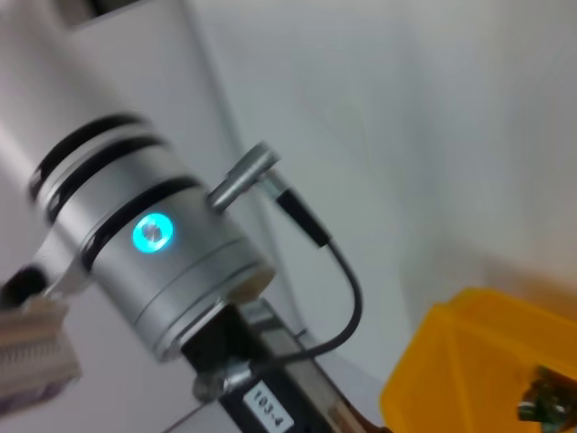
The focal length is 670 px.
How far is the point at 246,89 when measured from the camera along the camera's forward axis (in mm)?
547

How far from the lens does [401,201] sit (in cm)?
47.4

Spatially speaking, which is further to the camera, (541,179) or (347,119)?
(347,119)

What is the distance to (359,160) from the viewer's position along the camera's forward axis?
0.485m

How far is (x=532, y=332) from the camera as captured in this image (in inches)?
15.09

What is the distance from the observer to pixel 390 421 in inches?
16.57

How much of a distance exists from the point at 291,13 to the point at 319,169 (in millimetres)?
125

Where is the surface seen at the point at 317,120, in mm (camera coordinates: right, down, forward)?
(22, -71, 498)

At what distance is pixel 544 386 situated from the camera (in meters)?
0.439

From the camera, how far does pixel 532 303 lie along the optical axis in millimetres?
430

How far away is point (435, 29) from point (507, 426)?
299 mm

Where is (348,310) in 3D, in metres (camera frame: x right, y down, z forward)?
(0.055, 0.086, 0.614)

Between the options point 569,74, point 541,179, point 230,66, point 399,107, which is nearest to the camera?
point 569,74

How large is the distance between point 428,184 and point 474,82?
0.089 meters

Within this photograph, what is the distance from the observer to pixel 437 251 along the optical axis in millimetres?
474

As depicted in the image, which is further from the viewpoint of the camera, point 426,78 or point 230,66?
point 230,66

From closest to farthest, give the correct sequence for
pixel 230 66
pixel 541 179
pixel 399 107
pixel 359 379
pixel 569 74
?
pixel 569 74
pixel 541 179
pixel 399 107
pixel 230 66
pixel 359 379

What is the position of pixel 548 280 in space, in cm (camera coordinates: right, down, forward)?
(15.7, 3.9, 41.0)

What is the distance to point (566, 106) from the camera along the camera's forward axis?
13.33 inches

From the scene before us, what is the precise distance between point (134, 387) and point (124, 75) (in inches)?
11.93

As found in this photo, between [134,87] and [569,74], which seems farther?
[134,87]

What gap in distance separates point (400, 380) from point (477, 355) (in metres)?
0.071

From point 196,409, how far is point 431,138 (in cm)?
43.9
